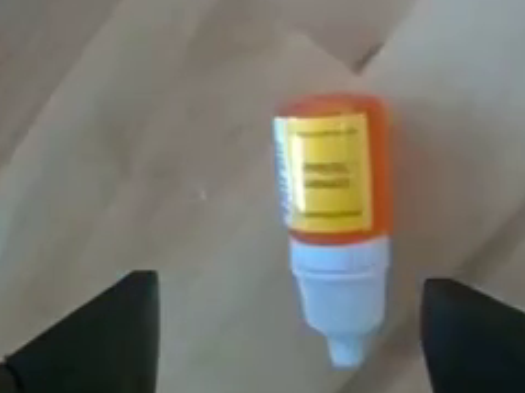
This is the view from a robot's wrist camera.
What camera-frame translation would place the lemon yellow bottle seen at (332, 126) exactly where the white cap seen at (341, 271) is (left/right, up/down, forward/back)? [cm] Positive means right and down and forward. Format: JSON
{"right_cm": 0.2, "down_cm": 2.5, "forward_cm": 0.5}
Is the white cap seen at (341, 271) under 3 cm across? Format: JSON
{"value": true}
